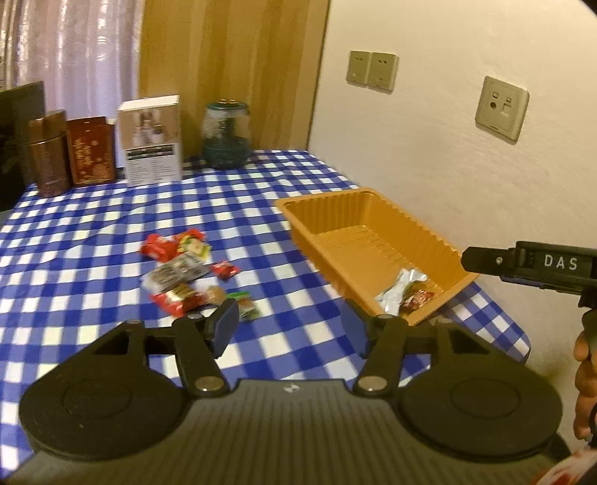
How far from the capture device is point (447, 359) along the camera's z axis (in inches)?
2.52

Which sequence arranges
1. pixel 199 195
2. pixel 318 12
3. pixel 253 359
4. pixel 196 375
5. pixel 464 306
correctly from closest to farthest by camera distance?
pixel 196 375 → pixel 253 359 → pixel 464 306 → pixel 199 195 → pixel 318 12

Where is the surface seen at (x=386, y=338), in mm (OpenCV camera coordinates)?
(31, 33, 82)

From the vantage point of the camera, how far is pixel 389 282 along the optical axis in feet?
1.307

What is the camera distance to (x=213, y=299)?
315 millimetres

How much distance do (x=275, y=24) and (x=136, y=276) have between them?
0.697 m

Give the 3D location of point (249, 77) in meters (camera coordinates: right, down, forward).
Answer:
(-0.111, -0.427, 0.662)

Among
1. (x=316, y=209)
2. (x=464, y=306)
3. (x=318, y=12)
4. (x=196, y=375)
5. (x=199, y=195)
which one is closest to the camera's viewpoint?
(x=196, y=375)

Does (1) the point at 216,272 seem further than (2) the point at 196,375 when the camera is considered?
Yes

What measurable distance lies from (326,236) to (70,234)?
47.2cm

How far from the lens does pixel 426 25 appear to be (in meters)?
0.378

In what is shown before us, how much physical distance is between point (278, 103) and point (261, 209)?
0.395m

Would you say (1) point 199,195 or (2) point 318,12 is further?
(2) point 318,12

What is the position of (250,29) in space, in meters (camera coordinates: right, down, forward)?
(-0.105, -0.539, 0.578)

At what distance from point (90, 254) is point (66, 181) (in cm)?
29.9

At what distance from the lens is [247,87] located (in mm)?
677

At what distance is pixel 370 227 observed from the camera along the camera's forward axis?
511 millimetres

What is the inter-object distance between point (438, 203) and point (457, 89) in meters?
0.218

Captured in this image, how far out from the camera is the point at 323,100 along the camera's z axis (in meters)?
0.747

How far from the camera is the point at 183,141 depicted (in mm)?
684

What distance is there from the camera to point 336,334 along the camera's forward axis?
31.0 cm

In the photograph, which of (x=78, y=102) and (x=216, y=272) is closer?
(x=216, y=272)

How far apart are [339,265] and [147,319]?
23.9 cm
